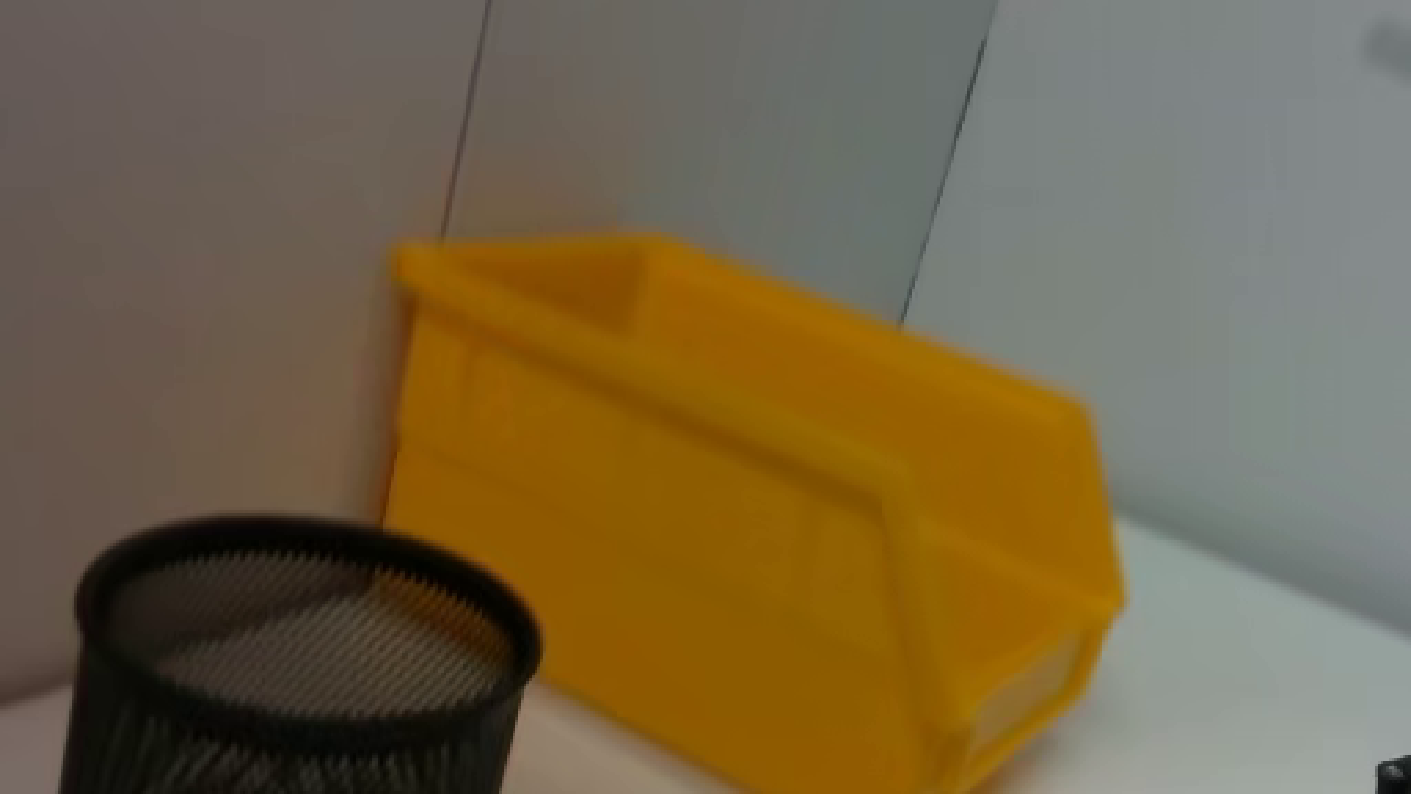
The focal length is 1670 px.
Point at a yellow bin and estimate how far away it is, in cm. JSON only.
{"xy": [806, 538], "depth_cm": 45.8}
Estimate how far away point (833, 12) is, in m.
0.714
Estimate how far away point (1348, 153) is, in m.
0.808
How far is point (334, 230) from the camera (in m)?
0.490
